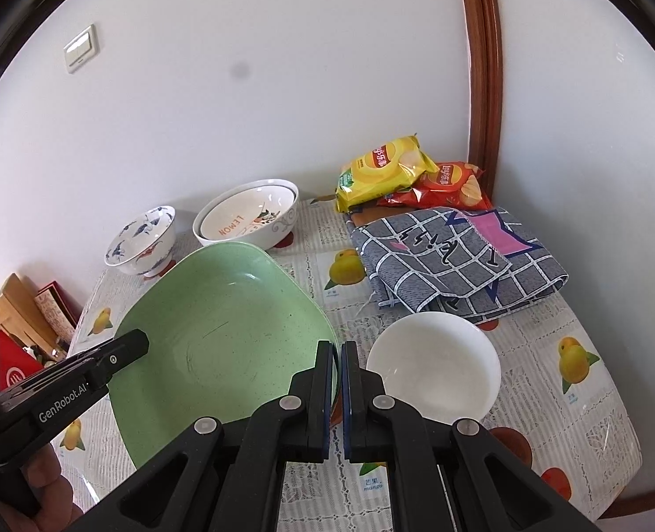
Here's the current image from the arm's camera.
Input: Is the small white bowl at (435, 367) out past 20 inches from the camera?
Output: no
Input: The surface at (448, 465) and the folded grey checked cloth at (454, 262): which of them is farther from the lens?
Output: the folded grey checked cloth at (454, 262)
Input: How far off is the surface at (428, 361) from whoever took this picture, in inches?
Output: about 10.1 inches
Input: What is the depth value of the surface at (328, 234), in inches?
Output: about 18.1 inches
